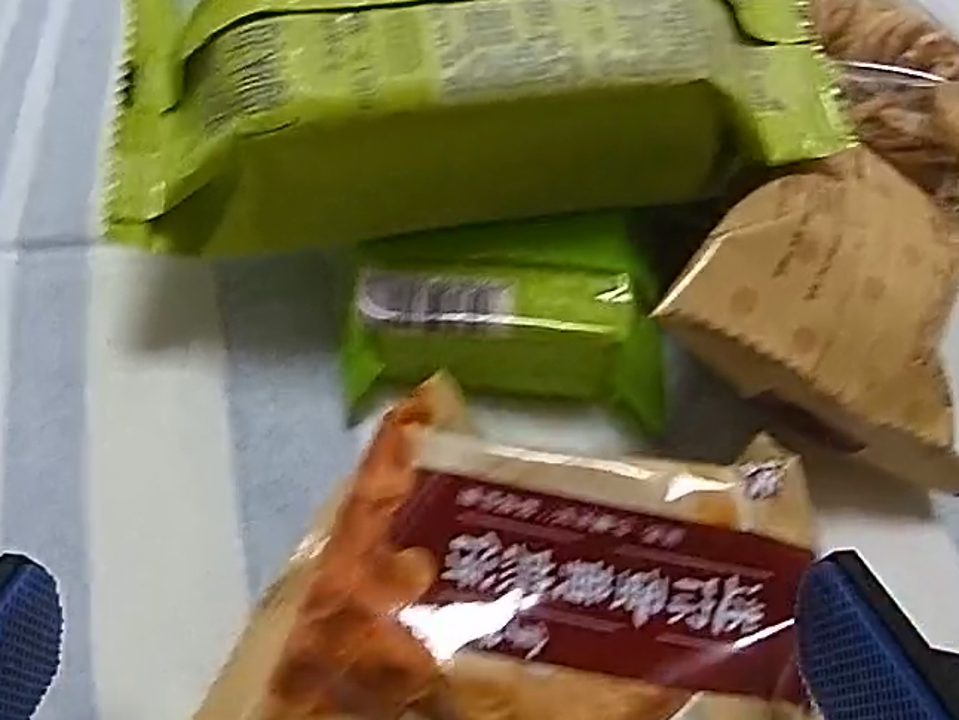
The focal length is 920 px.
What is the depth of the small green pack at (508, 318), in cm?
18.8
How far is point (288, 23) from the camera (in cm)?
15.8
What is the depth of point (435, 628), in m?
0.131
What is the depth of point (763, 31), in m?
0.181
